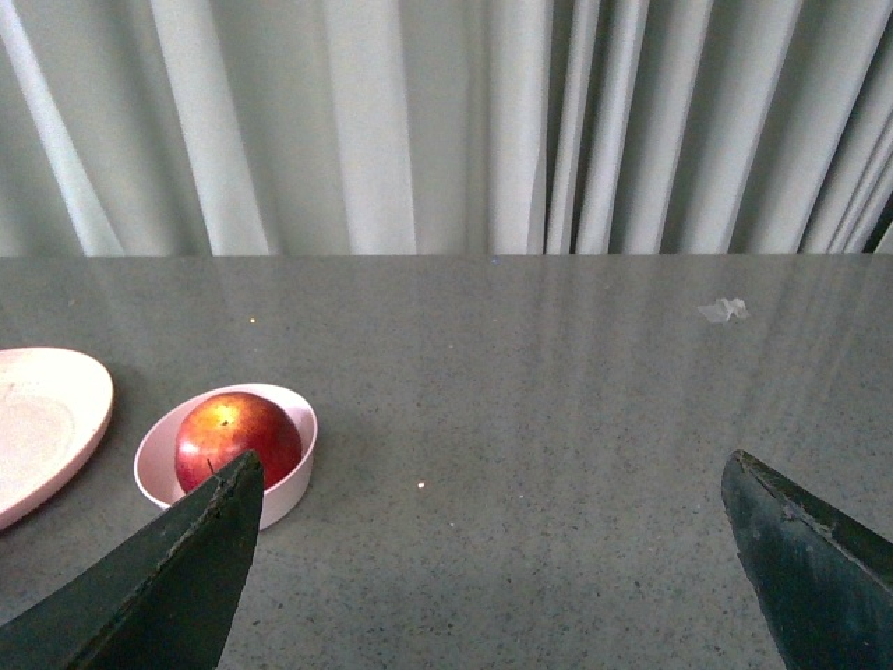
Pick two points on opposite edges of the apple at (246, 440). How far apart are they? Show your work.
True size: about 7.6 cm
Opposite edges: (177, 443), (301, 438)
Size in pixels = sqrt((301 - 177)^2 + (443 - 438)^2) = 124 px
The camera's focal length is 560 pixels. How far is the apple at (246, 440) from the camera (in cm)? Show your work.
Distance = focal length * true size / size in pixels = 560 * 7.6 / 124 = 34.3 cm
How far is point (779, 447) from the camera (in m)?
0.43
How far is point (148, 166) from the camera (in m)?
0.69
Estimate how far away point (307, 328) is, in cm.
57.9
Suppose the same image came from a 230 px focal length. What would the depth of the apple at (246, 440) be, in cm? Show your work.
Distance = focal length * true size / size in pixels = 230 * 7.6 / 124 = 14.1 cm
